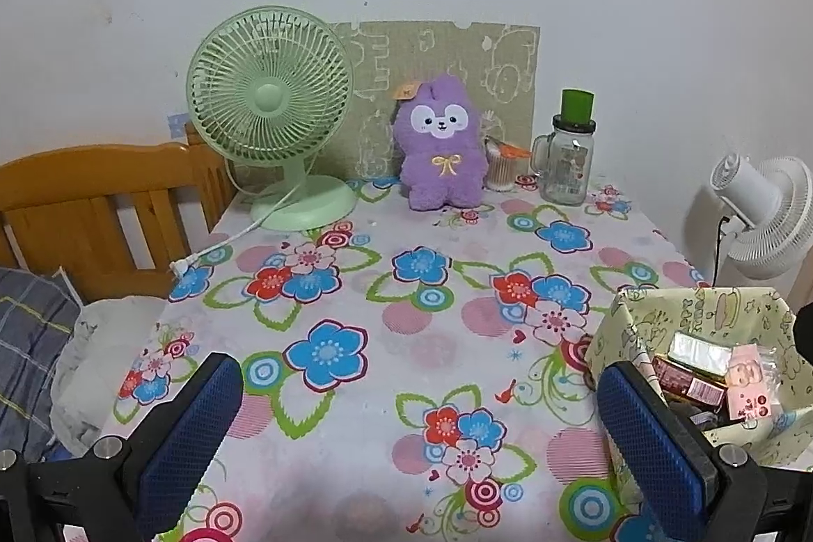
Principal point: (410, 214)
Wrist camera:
(1) What is the 3D position of the purple plush rabbit relative to the camera, given as x, y, z in cm with axes x forward, y right, z down?
Solution: (64.2, 3.6, -13.5)
(2) Using a camera-centered coordinate system with x forward, y right, z down, where is the green fan, in cm?
Solution: (48.3, -17.3, -14.9)
